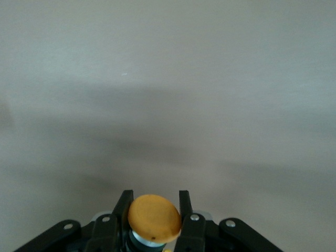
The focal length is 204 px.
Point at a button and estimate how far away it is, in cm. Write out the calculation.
Position in the image: (154, 219)
Opposite edges: (148, 241), (161, 197)
Size in pixels = sqrt((161 - 148)^2 + (241 - 197)^2) = 46 px
Actual size ≈ 3.3 cm
Depth = focal length * actual size / size in pixels = 204 * 3.3 / 46 = 14.6 cm
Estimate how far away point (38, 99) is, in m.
0.324
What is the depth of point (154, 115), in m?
0.298
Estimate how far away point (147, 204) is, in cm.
14.5
